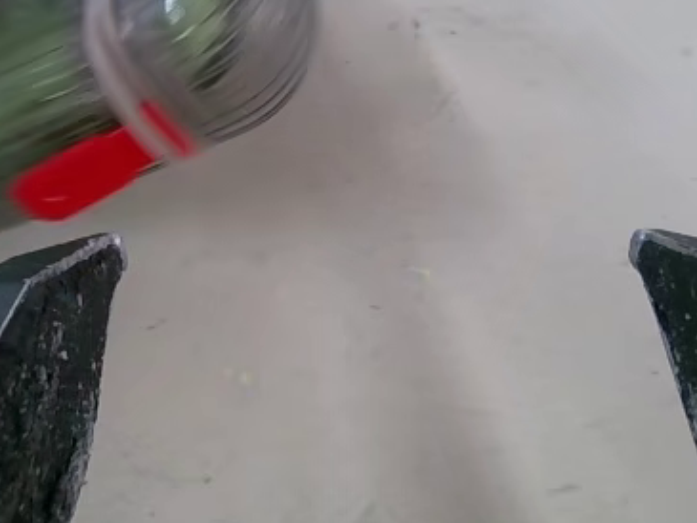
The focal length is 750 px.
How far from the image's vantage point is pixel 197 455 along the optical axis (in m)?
0.181

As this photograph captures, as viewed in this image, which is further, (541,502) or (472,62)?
(472,62)

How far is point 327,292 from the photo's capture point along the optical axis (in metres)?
0.216

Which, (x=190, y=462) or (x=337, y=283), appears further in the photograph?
(x=337, y=283)

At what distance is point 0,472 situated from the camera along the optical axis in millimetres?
65

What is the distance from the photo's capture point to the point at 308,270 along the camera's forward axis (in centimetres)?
22.0

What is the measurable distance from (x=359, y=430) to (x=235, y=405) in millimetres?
32

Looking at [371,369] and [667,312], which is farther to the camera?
[371,369]

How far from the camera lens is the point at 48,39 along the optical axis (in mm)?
144

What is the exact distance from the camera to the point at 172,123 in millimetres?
145

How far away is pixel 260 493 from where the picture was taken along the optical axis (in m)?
0.177

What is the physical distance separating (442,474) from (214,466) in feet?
0.178

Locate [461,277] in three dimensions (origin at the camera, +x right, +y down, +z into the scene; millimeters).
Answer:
(32, 4, 222)

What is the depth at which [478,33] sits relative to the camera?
12.15 inches

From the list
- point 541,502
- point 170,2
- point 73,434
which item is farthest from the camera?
point 541,502

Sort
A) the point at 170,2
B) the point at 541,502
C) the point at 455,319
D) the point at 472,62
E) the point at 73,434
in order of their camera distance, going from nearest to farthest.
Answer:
the point at 73,434 < the point at 170,2 < the point at 541,502 < the point at 455,319 < the point at 472,62

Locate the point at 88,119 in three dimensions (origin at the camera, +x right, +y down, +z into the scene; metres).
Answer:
(-0.052, -0.028, 0.145)

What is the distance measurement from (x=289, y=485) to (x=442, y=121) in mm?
145

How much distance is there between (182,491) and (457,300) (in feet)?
0.299

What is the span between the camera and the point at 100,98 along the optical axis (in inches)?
5.64

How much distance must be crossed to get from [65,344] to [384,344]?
0.132 metres

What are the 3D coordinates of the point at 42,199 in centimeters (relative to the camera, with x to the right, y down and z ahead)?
(-6.4, -1.3, 15.2)
